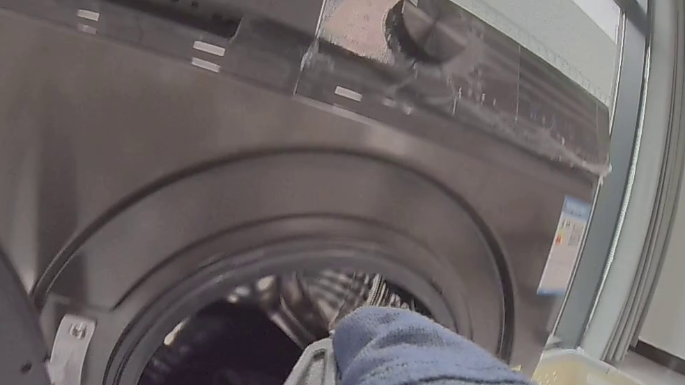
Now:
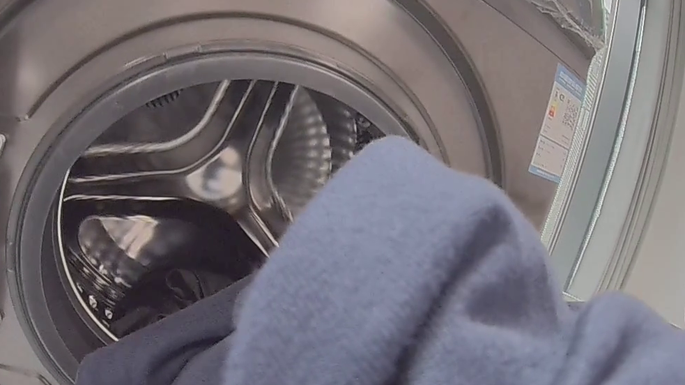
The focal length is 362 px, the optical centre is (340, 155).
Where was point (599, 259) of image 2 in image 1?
[614, 304]
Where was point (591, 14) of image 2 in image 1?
[597, 144]
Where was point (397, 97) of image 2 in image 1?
[425, 264]
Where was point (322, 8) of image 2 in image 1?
[361, 201]
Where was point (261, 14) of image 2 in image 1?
[311, 216]
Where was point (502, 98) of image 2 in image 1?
[513, 242]
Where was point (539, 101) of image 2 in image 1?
[546, 235]
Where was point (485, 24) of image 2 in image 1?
[500, 185]
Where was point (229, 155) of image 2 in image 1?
hidden
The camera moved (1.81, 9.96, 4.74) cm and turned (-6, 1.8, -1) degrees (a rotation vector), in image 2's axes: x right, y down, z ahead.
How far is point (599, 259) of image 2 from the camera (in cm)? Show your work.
Match in image 1: (614, 304)
Lens distortion: too large to triangulate
Depth ~ 161.3 cm
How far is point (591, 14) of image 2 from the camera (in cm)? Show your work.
Match in image 1: (597, 144)
Lens distortion: too large to triangulate
Depth ~ 31.0 cm
